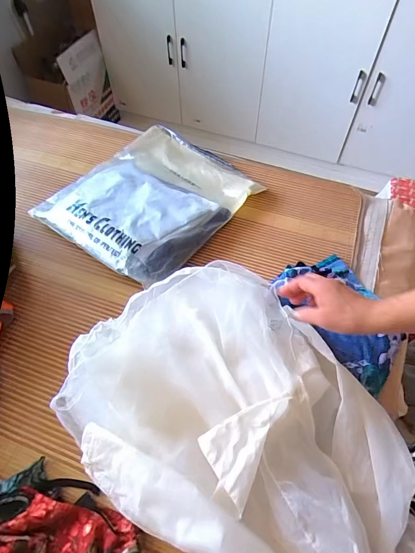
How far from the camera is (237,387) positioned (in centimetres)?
44.8

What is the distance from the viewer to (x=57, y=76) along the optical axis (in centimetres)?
158.1

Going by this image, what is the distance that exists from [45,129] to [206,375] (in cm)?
90.1

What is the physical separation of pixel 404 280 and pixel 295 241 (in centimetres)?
22.5

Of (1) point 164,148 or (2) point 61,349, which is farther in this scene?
(1) point 164,148

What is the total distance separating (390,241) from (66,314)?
0.69 metres

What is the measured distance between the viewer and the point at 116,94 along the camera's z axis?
176.9 centimetres

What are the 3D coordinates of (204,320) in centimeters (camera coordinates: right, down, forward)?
(-0.4, 6.6, 50.1)

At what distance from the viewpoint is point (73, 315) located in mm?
624

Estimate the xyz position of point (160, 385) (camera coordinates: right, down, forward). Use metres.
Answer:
(-0.063, 0.145, 0.443)

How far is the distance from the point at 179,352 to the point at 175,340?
2.1cm

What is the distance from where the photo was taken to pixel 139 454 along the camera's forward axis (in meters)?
0.38

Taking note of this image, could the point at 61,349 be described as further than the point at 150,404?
Yes

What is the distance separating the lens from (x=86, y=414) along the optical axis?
0.46m

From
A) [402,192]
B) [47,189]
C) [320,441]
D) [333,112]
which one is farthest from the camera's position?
[333,112]

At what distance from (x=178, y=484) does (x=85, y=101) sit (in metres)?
1.75

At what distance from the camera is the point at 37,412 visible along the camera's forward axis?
0.54 meters

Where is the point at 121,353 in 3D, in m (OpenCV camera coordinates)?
(-0.114, 0.102, 0.443)

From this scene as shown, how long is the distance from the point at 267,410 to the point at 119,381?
0.19 meters

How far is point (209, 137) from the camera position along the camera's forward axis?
1.78m

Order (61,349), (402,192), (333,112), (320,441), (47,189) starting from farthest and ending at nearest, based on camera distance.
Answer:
(333,112) → (402,192) → (47,189) → (61,349) → (320,441)

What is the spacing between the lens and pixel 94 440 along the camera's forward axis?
0.41m

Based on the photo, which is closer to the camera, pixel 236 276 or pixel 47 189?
pixel 236 276
